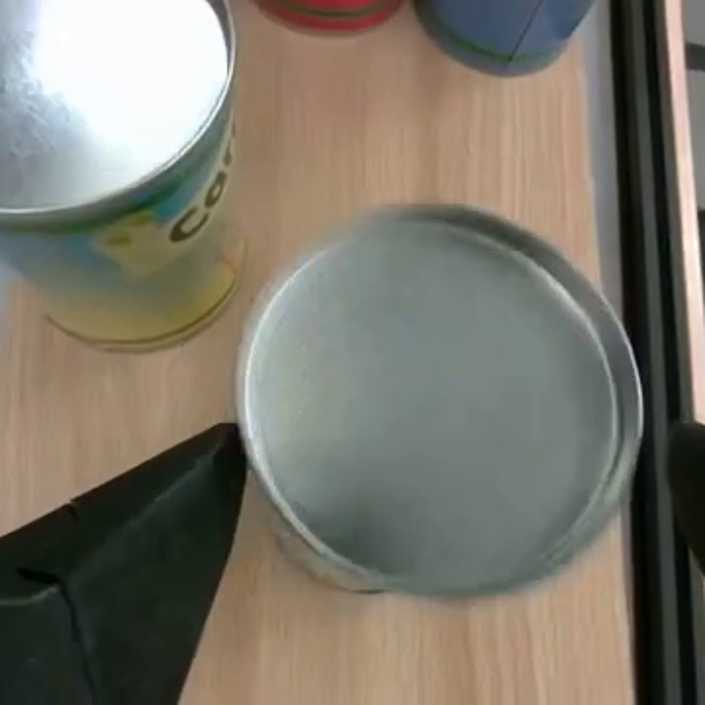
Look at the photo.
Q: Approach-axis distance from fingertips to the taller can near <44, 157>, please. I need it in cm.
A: Ignoring sideways offset, the taller can near <44, 157> is ahead of the fingertips along the tool axis by 1.2 centimeters.
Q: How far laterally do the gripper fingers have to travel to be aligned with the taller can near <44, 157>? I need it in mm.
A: The side offset from the fingertips to the taller can near <44, 157> works out to 71 millimeters to the left.
